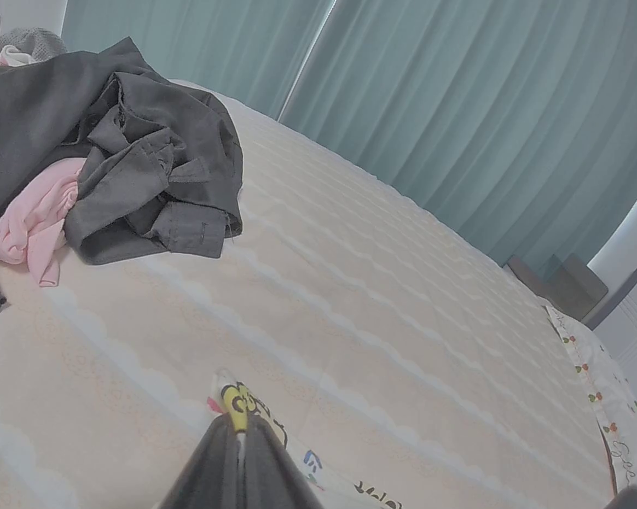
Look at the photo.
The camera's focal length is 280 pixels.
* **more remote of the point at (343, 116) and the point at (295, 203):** the point at (343, 116)
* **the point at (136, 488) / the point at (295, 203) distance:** 39.8 centimetres
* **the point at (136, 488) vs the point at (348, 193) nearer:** the point at (136, 488)
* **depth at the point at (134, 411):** 11.2 centimetres
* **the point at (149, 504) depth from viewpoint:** 8.4 centimetres
